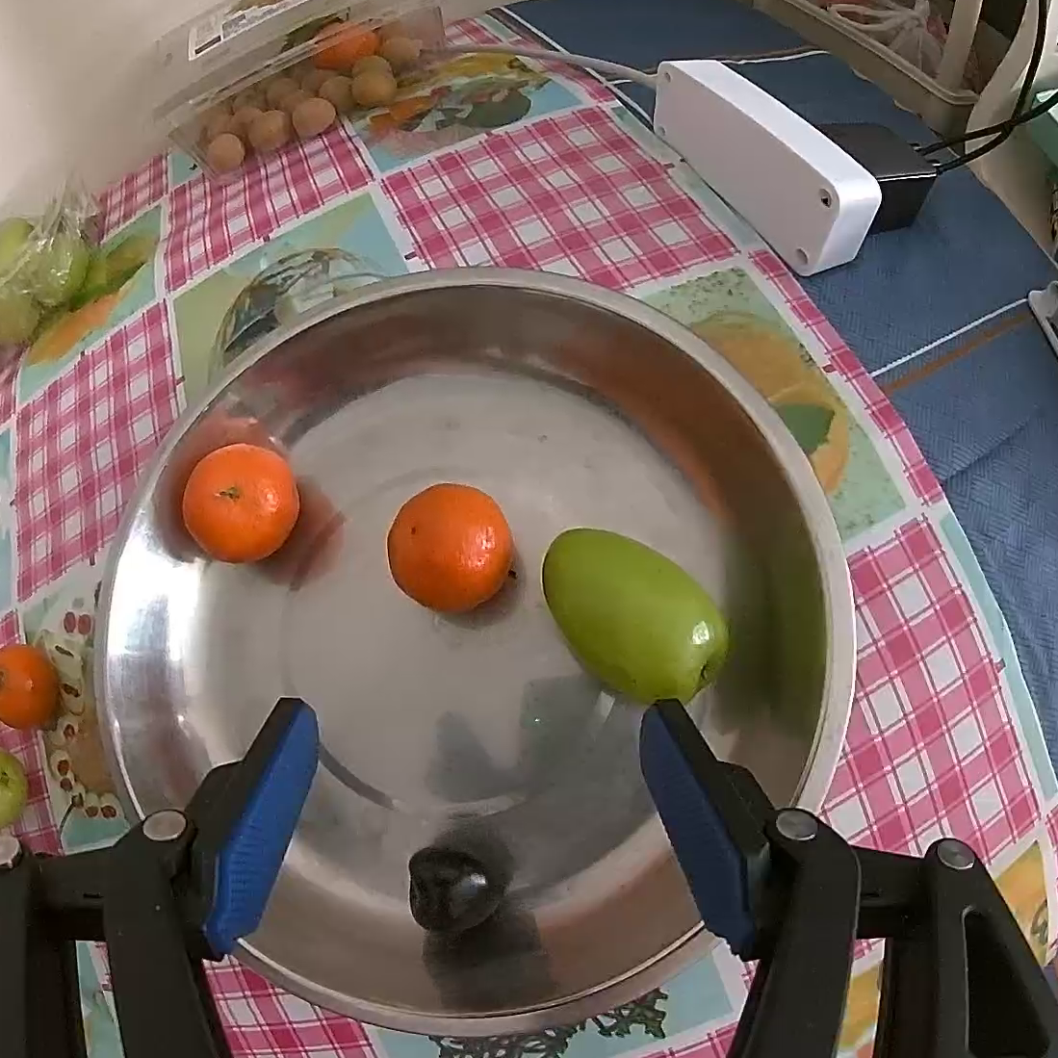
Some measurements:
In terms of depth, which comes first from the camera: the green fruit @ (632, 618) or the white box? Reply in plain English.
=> Looking at the green fruit @ (632, 618) and the white box, what sits nearer the lens is the green fruit.
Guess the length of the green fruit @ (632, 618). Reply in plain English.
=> The length of the green fruit @ (632, 618) is about 2.2in.
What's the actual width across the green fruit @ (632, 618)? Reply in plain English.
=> The estimated width of the green fruit @ (632, 618) is 1.4in.
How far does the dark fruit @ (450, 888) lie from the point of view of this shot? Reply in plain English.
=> In this image, the depth of the dark fruit @ (450, 888) is roughly 5.6in.
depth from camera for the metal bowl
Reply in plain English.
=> The camera is separated from the metal bowl by 7.6in.
